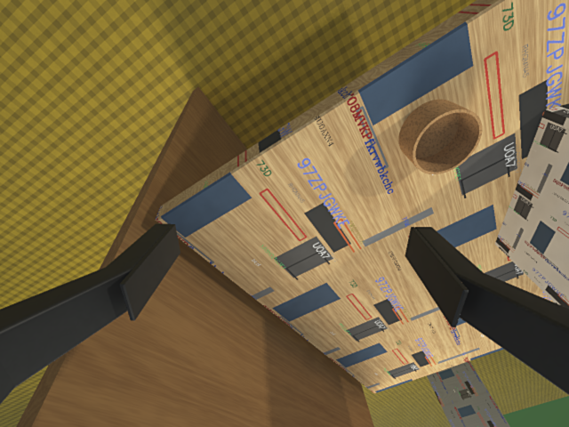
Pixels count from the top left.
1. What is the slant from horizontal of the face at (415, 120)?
Around 88°.
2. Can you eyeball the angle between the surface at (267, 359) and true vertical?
Around 0°.
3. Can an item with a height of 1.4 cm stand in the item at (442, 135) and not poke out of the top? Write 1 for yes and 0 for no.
1
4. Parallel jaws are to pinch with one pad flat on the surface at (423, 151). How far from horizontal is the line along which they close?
Around 90°.
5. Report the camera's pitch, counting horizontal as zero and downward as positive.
Around 52°.
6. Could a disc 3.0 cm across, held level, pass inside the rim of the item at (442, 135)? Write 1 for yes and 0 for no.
1
